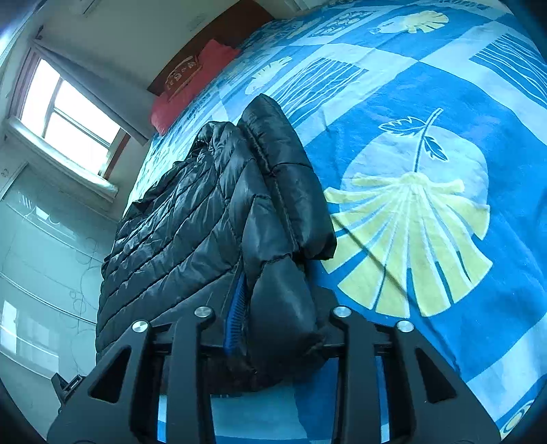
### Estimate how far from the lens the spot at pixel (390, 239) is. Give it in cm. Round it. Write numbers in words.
Ten centimetres.

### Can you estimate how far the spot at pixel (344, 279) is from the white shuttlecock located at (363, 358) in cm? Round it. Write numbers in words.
Not visible.

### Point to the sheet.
(410, 102)

